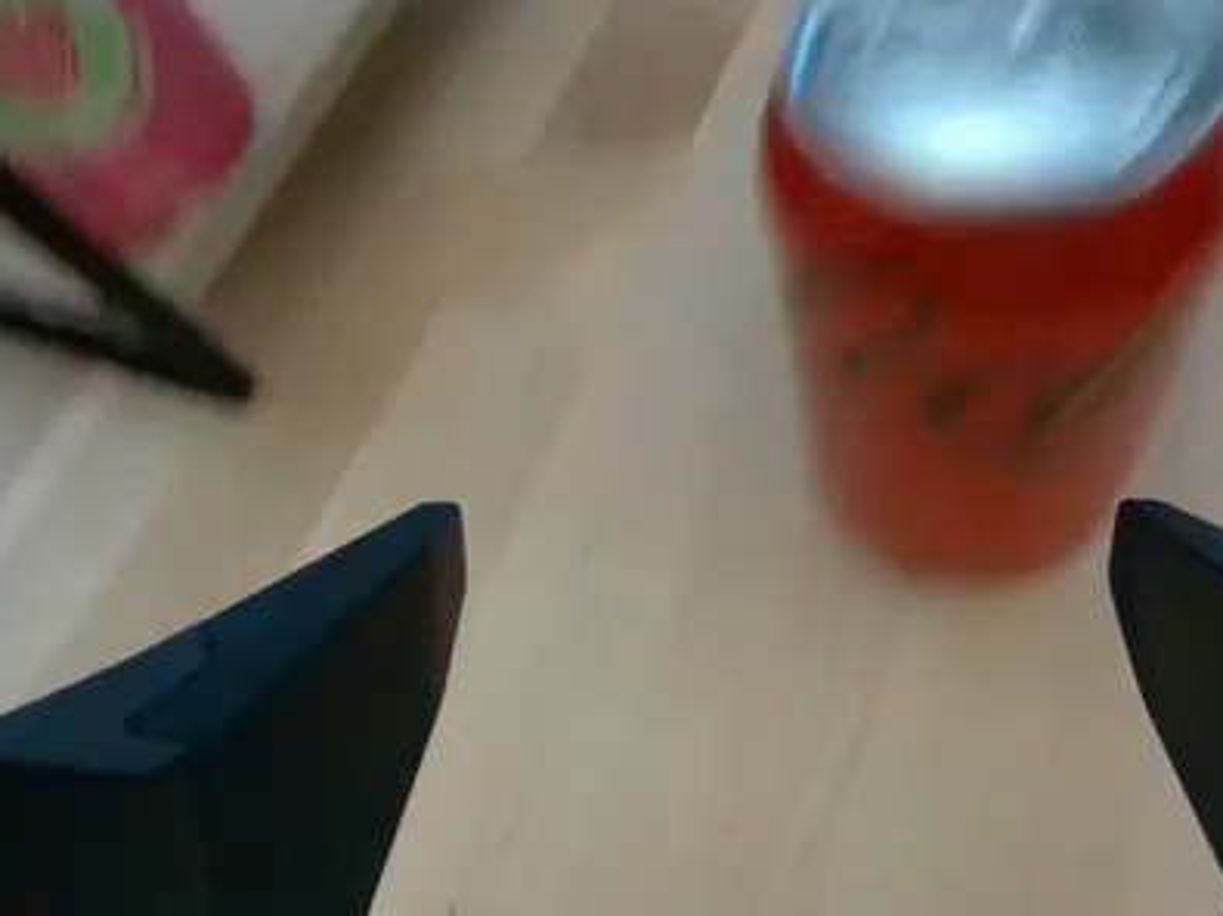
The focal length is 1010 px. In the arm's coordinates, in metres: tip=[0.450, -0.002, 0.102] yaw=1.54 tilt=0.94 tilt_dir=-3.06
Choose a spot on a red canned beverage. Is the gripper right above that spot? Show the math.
Red canned beverage: at (1010, 116)
Going straight down, the gripper lands at: (816, 759)
Gap right in the image ≈ 0.034 m
Gap up in the image ≈ 0.054 m
Image right, in the arm's axes = (cos(yaw), sin(yaw)) = (cos(1.54), sin(1.54)) = (0.031, 1.000)
Image up, in the arm's axes = (-sin(yaw), cos(yaw)) = (-1.000, 0.031)
Move = gap right · image right + gap up · image up = 0.034 · (0.031, 1.000) + 0.054 · (-1.000, 0.031) = (-0.053, 0.036) m
Goal = tip + move = (0.450, -0.002) + (-0.053, 0.036) = (0.397, 0.034) m
Distance to move = √((-0.053)² + 0.036²) = 0.064 m
Lined up (within 0.02 m)? 0.064 ≥ 0.02, so no
